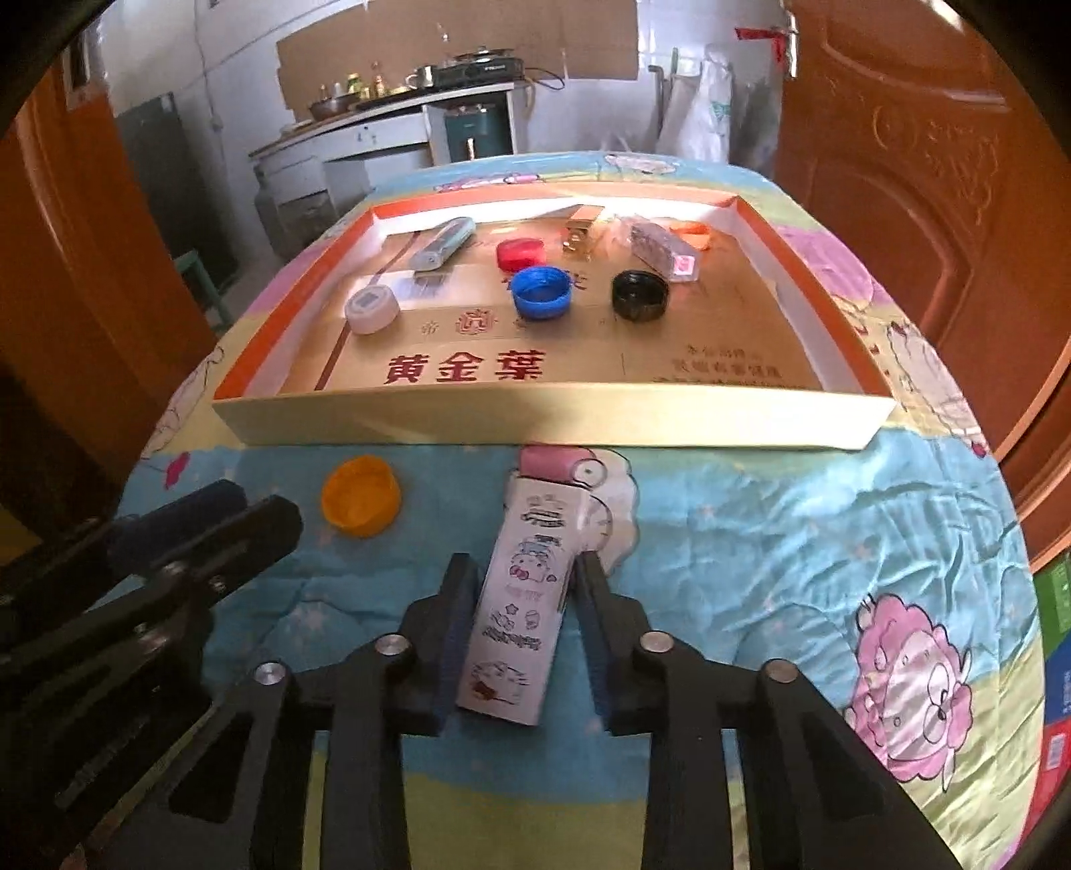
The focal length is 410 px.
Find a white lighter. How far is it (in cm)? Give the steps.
Location: (522, 599)
Edges: (482, 589), (564, 608)
Apparent size = √((564 - 482)² + (608 - 589)²) = 84 px
True size ≈ 2.4 cm
Distance = focal length × true size / apparent size = 410 × 2.4 / 84 = 11.7 cm
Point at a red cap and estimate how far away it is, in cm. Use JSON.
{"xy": [515, 255], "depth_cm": 22.0}
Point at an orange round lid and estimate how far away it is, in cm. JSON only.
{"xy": [362, 494], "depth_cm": 14.3}
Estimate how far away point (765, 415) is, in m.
0.129
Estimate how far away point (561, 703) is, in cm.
10.3
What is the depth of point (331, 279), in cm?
24.1
